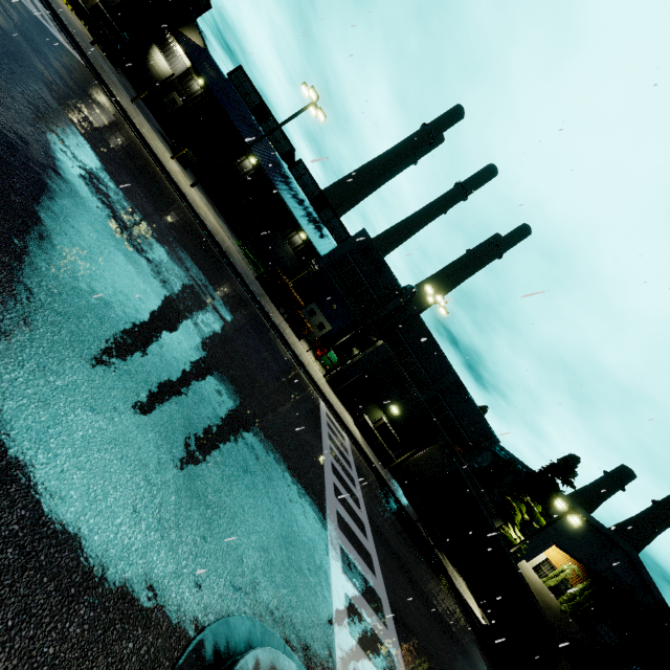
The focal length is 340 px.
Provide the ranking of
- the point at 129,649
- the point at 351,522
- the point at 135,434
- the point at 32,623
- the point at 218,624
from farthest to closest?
1. the point at 351,522
2. the point at 135,434
3. the point at 218,624
4. the point at 129,649
5. the point at 32,623

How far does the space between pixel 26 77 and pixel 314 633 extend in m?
13.5

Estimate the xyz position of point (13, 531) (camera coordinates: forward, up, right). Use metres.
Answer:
(2.49, -1.46, -2.40)

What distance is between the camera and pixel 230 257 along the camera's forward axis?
19.0 metres

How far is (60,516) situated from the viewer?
9.35 feet

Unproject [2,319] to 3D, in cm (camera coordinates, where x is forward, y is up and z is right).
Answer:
(351, 16, -349)

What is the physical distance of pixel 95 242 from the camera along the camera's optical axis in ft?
20.9

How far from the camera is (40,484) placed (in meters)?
2.86

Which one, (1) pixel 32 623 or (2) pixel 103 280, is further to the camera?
(2) pixel 103 280

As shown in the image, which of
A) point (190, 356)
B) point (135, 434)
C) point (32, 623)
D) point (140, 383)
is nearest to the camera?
point (32, 623)

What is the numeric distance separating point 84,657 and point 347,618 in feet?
17.2

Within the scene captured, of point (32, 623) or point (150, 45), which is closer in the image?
point (32, 623)

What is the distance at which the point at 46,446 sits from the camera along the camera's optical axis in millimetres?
3111

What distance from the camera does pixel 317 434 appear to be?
42.5ft

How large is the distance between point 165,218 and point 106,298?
8.08 metres

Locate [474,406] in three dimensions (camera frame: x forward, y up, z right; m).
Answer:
(33.22, -7.11, 13.86)

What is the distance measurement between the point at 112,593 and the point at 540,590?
31.0 m

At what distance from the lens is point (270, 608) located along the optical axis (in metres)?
4.52

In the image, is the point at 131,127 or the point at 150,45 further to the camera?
the point at 150,45

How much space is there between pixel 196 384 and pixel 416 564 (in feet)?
45.2

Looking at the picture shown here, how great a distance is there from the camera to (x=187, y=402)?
19.1ft

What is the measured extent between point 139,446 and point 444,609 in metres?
16.1

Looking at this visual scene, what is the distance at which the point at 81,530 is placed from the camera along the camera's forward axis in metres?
2.94
